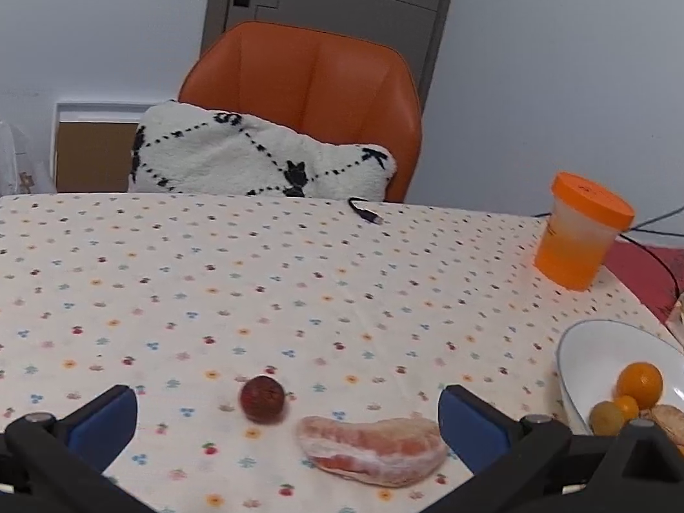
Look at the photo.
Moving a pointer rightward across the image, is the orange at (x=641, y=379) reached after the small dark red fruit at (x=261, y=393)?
yes
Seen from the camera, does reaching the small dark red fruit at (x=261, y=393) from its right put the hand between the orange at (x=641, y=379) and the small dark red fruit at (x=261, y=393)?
yes
